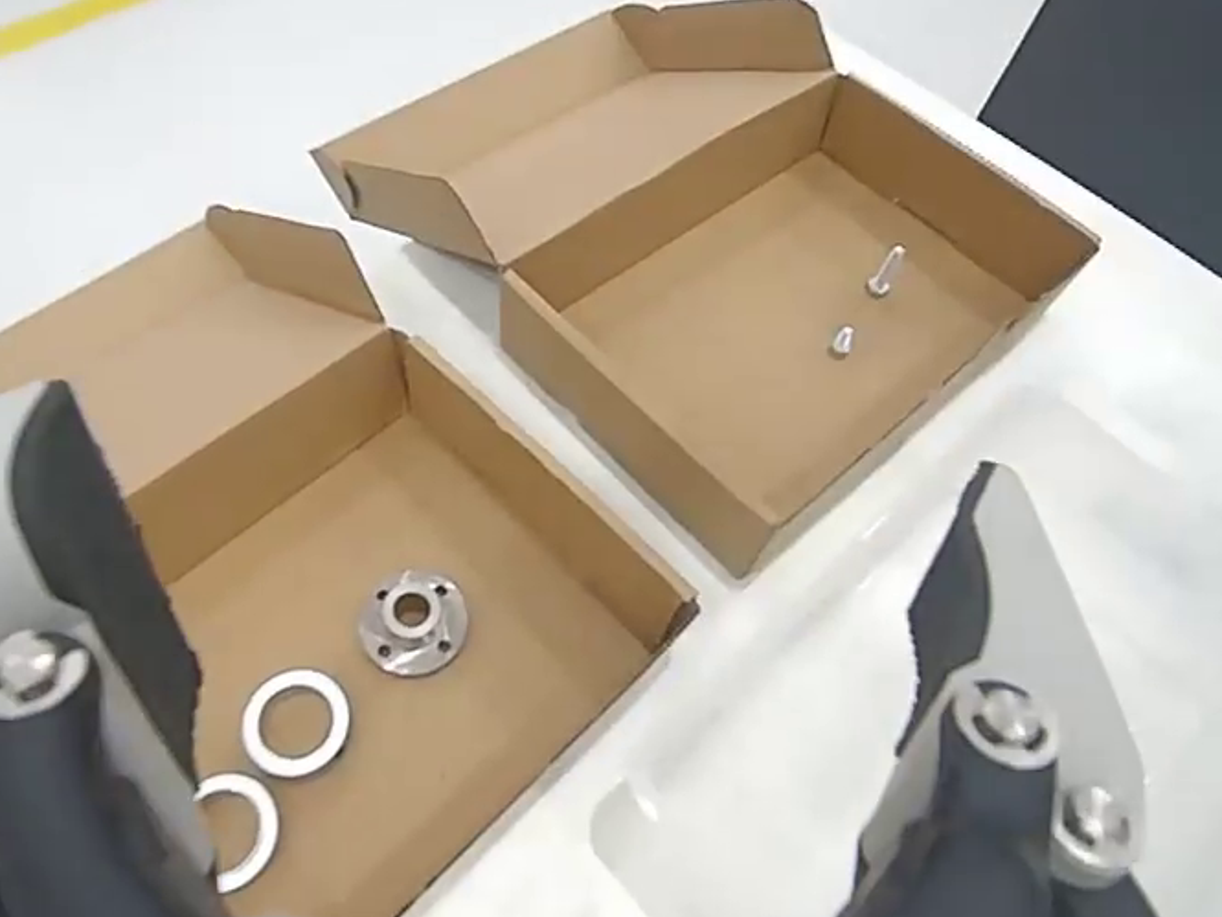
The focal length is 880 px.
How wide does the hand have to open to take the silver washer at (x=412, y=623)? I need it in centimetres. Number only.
5.6

